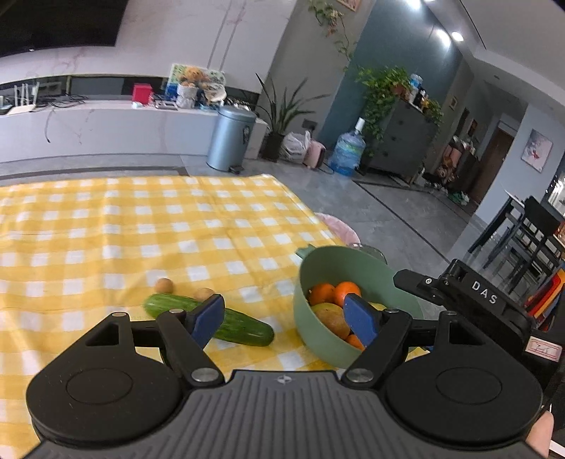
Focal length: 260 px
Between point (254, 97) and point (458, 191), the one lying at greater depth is point (458, 191).
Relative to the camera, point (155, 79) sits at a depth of 1.40 metres.
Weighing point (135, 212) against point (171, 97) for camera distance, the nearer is point (135, 212).
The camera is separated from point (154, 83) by 1.42 metres.
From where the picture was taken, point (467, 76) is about 2.92 metres away.
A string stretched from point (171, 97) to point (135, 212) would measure 1.49 metres.
